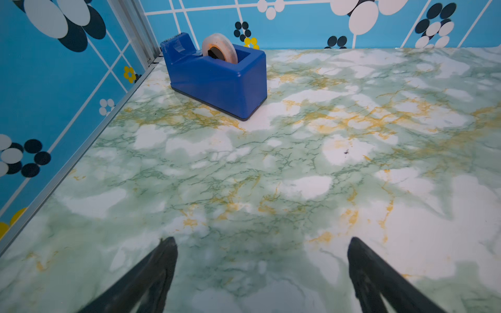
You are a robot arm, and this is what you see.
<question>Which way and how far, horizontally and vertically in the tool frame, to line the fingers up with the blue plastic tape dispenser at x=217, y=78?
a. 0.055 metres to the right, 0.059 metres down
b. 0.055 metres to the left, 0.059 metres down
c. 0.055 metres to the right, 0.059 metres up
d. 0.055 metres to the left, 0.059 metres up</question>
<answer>d</answer>
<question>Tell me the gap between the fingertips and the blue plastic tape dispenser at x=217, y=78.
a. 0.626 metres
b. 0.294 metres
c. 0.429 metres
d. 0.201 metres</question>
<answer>d</answer>
